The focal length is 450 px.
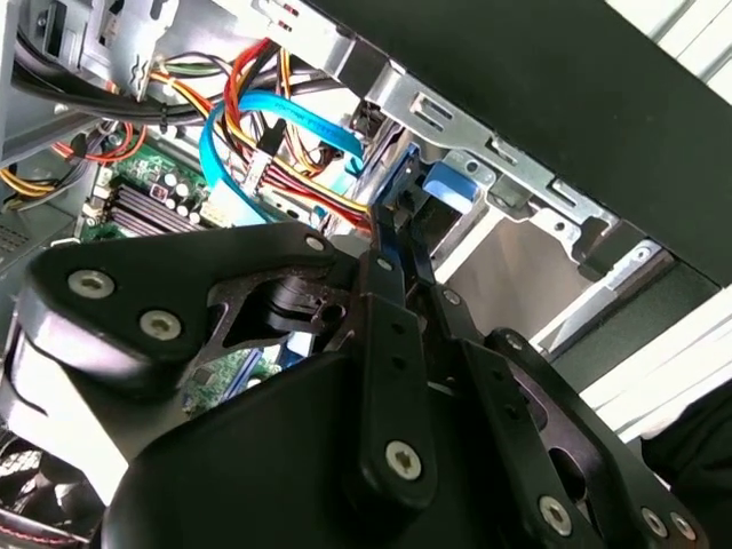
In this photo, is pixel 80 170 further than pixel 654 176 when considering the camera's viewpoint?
Yes

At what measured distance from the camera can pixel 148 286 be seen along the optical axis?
0.075m

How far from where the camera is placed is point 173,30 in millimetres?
263

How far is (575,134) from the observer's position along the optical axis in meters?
0.115

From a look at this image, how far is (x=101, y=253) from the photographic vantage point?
0.251ft

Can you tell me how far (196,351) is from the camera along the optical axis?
0.070 metres

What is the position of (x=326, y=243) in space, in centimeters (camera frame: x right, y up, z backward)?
(-1.0, 0.7, -11.6)

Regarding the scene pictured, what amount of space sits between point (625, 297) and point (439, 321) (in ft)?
0.232

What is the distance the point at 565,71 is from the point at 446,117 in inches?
1.19

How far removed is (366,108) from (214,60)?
0.294 ft

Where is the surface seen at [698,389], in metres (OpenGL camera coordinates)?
(0.287, -0.101, -0.384)

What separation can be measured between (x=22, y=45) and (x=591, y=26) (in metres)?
0.190

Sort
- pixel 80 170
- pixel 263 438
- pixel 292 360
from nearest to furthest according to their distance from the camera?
pixel 263 438, pixel 292 360, pixel 80 170

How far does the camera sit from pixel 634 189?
122 mm

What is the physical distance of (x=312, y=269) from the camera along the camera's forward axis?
109 mm

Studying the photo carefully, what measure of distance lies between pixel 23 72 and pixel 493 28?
0.187 m

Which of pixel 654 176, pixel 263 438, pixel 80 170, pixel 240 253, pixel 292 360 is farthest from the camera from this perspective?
pixel 80 170

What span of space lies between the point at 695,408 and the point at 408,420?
0.755 m

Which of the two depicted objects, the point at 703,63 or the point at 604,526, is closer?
the point at 604,526

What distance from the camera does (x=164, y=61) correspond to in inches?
10.13

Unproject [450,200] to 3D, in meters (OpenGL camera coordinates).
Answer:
(0.027, 0.023, -0.143)

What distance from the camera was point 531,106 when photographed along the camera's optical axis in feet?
0.370

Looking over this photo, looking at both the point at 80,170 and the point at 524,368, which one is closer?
the point at 524,368
